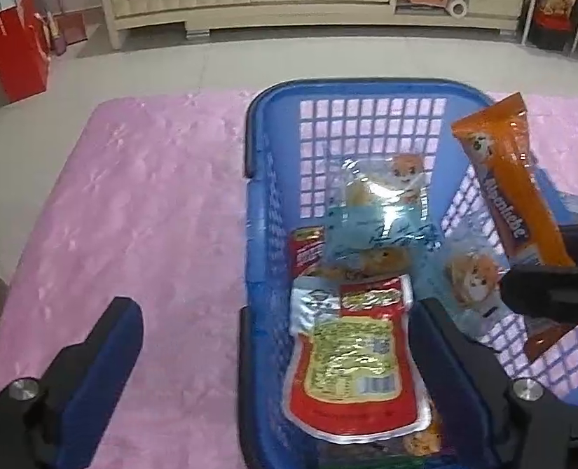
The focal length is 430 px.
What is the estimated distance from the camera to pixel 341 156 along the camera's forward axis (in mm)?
327

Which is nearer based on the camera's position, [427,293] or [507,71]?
[427,293]

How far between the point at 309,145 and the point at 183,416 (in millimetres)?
214

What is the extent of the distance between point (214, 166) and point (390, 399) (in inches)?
11.27

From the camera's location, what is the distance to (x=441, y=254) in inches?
11.51

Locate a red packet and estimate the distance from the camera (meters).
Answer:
(350, 368), 0.250 meters

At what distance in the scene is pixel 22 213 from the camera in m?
0.984

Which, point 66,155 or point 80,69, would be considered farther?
point 80,69

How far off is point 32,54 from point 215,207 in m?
1.324

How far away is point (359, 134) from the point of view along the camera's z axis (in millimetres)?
314

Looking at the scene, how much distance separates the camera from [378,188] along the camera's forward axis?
0.304m

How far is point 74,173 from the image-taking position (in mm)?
417

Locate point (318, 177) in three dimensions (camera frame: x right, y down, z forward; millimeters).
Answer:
(23, -45, 339)

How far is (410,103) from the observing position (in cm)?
29.6

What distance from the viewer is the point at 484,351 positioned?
0.091m

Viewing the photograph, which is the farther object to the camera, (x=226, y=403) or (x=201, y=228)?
(x=201, y=228)

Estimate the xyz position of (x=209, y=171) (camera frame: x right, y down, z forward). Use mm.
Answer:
(-79, -61, 416)
